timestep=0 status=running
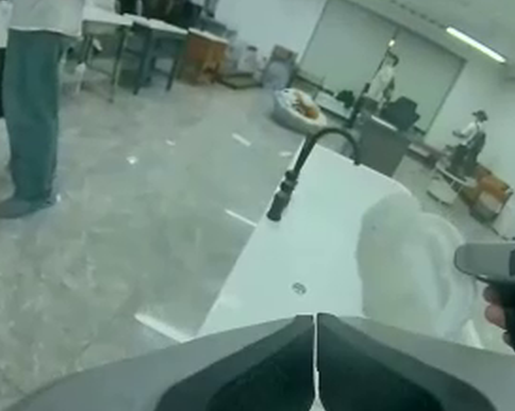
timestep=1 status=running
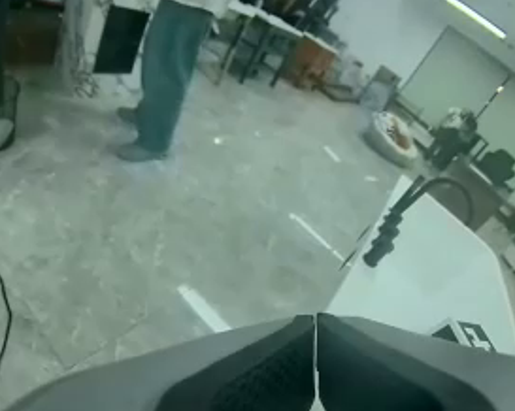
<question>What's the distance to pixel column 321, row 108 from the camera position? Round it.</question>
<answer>Around 3.7 m</answer>
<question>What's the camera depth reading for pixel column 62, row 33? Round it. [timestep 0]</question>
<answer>Around 0.9 m</answer>
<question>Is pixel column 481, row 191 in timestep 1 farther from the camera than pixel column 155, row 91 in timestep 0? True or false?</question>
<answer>False</answer>
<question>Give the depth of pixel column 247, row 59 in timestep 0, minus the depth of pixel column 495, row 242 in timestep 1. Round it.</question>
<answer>2.0 m</answer>
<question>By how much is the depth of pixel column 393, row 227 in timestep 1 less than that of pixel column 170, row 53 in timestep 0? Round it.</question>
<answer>2.5 m</answer>
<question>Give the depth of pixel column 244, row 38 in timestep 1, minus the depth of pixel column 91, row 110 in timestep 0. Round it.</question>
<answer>0.6 m</answer>
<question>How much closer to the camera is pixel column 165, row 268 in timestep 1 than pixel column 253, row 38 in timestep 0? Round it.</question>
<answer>3.9 m</answer>
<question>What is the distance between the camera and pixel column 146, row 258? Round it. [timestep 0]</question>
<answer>Around 1.3 m</answer>
